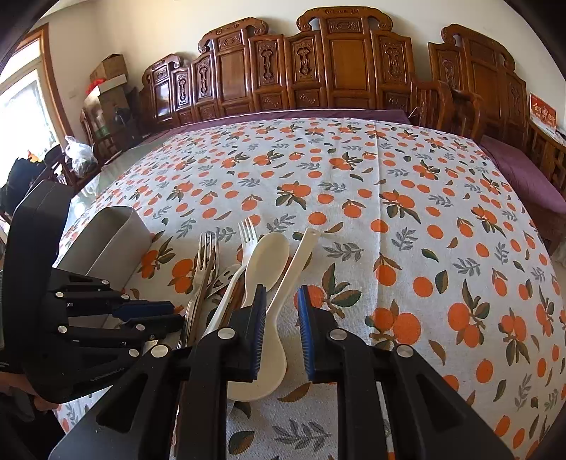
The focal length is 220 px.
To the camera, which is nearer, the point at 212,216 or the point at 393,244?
the point at 393,244

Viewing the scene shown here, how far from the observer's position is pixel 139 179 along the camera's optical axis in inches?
17.63

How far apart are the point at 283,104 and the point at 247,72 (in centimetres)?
31.9

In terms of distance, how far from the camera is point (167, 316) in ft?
0.507

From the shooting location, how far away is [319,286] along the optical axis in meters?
0.181

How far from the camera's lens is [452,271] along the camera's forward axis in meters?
0.160

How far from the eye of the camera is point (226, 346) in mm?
71

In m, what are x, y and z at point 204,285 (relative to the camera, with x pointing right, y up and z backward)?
(-0.074, -0.045, -0.198)

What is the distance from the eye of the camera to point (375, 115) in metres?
0.812

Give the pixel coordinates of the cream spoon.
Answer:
(265,357)

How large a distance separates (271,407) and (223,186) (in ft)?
0.973

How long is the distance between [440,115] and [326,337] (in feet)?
2.284

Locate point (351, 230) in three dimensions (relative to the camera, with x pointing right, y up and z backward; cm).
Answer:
(7.2, 0.9, -21.9)

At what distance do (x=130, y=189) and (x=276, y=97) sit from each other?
3.269ft

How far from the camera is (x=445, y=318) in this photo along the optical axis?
0.439 ft

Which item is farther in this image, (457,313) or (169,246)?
(169,246)

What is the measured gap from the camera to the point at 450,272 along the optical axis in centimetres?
16.0

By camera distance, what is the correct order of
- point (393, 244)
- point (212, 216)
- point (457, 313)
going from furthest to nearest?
point (212, 216) → point (393, 244) → point (457, 313)
